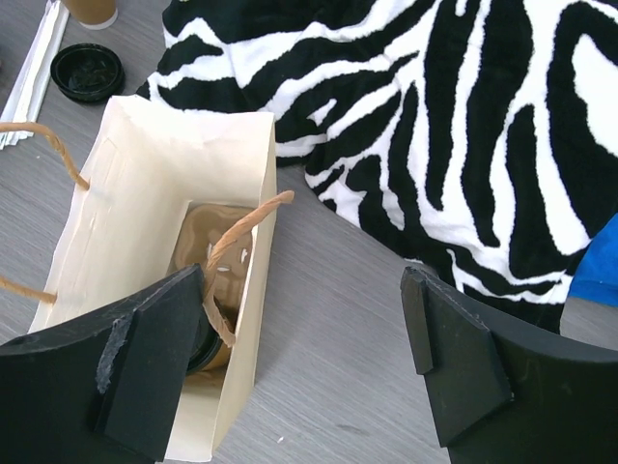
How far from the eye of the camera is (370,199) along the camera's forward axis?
0.493 meters

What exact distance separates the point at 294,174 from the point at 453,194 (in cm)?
22.1

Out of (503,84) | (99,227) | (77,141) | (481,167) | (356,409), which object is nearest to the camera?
(99,227)

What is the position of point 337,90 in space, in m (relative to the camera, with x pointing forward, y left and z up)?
(0.406, -0.029, 0.152)

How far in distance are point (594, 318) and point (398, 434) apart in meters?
0.320

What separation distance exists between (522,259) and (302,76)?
0.325 metres

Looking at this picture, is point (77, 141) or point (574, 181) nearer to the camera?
point (574, 181)

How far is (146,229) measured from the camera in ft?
1.145

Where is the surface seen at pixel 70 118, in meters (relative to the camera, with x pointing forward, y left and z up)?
(0.530, 0.341, 0.160)

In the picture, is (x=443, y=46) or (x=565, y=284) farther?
(x=565, y=284)

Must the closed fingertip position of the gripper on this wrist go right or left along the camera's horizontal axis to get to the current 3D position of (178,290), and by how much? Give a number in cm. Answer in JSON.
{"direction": "left", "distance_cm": 4.0}

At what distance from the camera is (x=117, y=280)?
0.309 m

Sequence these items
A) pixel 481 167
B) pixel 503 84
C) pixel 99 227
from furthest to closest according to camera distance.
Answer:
1. pixel 481 167
2. pixel 503 84
3. pixel 99 227

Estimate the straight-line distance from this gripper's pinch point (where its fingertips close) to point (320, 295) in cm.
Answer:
35.2

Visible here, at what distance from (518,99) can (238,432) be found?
1.549ft

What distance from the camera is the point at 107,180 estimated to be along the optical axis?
0.862 feet

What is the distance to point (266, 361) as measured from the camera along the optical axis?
46.8cm

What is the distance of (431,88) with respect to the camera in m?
0.383

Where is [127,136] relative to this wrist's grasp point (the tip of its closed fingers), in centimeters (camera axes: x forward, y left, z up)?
(12.1, 12.9, 8.6)

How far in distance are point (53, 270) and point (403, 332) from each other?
398 millimetres

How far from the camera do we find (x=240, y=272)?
0.462m

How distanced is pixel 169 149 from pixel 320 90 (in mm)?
188

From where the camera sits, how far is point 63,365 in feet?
0.217

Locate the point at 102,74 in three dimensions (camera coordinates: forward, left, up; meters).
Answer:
(0.532, 0.295, 0.222)

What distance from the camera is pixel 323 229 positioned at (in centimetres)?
51.9

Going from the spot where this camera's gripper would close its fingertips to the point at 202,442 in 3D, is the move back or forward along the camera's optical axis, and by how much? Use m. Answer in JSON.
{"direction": "forward", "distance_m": 0.060}

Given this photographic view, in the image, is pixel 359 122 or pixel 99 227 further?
pixel 359 122
